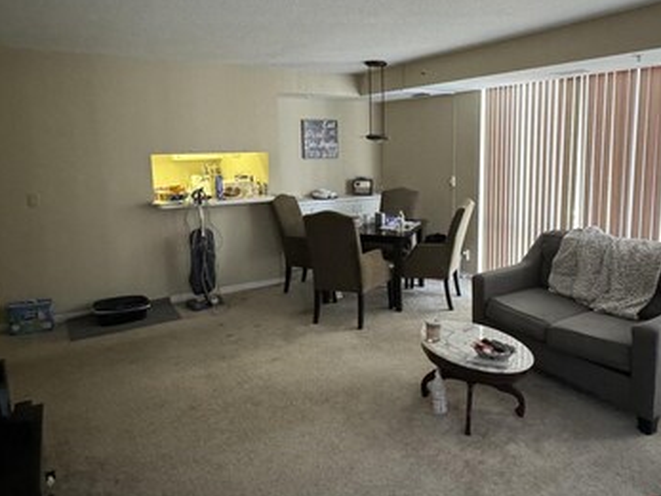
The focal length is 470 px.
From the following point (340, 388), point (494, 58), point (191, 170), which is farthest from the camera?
point (191, 170)

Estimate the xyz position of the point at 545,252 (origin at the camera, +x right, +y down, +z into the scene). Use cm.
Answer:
(173, 3, 360)

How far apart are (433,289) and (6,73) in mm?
4339

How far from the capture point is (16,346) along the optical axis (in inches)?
164

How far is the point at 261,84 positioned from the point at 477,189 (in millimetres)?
2618

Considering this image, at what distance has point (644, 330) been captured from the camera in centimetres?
235

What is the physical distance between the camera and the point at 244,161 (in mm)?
5528

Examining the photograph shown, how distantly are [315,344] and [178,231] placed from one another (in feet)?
6.83

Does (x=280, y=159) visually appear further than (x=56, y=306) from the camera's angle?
Yes

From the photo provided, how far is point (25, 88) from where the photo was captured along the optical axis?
4256mm

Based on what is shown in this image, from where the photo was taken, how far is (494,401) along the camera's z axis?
288cm

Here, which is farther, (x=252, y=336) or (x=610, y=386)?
(x=252, y=336)

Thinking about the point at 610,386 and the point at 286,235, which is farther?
the point at 286,235

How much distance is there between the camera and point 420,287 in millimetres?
5213

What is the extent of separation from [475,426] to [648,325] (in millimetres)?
1083

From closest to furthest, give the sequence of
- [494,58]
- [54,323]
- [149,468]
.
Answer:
[149,468] < [494,58] < [54,323]

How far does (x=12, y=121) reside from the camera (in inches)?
168

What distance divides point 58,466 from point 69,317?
7.81 ft

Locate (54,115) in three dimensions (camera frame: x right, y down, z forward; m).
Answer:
(-2.36, -1.19, 4.39)

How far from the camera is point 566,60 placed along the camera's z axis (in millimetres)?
3200

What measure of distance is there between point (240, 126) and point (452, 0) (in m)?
2.99

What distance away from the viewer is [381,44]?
3.91 meters

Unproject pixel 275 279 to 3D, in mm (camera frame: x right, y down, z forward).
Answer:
(-586, 326, 5652)
